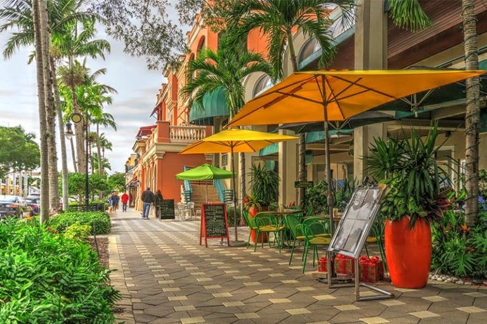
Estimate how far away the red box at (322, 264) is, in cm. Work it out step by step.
Edges: (322, 256), (322, 272)
Physical span ≈ 22.3 cm
Apparent span = 272 − 256 = 16 px
Focal length ≈ 470 px
Depth = focal length × physical span / apparent span = 470 × 22.3 / 16 = 655.1 cm
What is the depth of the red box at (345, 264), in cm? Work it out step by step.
Edges: (344, 255), (344, 274)
Physical span ≈ 25.3 cm
Apparent span = 274 − 255 = 19 px
Depth = focal length × physical span / apparent span = 470 × 25.3 / 19 = 625.8 cm
